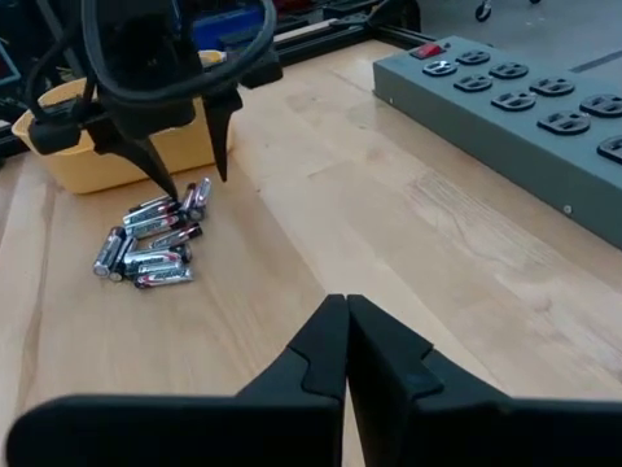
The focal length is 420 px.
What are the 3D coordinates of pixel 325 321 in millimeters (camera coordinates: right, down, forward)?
(3, 18, 87)

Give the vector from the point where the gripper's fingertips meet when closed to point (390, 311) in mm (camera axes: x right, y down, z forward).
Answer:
(39, 28, 147)

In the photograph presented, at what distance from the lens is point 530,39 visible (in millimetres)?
2824

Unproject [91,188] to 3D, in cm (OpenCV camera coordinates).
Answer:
(-22.4, -4.6, 42.5)

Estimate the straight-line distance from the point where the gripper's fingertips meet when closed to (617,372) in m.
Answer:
0.177

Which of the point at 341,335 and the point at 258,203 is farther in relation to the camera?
the point at 258,203

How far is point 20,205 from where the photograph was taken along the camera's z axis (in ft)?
1.443

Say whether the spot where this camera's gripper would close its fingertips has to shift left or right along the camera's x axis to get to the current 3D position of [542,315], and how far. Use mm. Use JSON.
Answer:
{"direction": "right", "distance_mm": 120}

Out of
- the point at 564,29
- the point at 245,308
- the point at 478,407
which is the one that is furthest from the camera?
the point at 564,29

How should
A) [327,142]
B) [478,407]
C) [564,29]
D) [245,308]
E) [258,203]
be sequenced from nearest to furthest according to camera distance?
[478,407]
[245,308]
[258,203]
[327,142]
[564,29]

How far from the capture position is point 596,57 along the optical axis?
96.40 inches

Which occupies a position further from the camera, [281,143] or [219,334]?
[281,143]

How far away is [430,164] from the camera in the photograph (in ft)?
1.218

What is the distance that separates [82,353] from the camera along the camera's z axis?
0.886 feet

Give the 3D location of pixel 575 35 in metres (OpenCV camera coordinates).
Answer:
(1.718, -1.283, 2.733)

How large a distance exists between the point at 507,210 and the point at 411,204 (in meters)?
0.069

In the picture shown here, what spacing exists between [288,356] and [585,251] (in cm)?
26.4

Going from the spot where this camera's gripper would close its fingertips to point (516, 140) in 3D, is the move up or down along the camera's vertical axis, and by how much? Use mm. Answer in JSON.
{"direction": "up", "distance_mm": 88}

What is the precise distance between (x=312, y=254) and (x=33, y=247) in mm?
261

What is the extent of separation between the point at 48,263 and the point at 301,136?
26.8 cm

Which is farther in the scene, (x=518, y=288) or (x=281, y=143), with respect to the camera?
(x=281, y=143)

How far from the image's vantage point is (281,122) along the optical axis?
48.8 centimetres

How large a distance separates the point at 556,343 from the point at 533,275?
49 mm

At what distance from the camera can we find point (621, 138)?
27.7cm

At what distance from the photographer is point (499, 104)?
1.127ft

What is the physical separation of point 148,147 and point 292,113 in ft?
0.699

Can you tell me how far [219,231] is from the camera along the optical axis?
34.6 cm
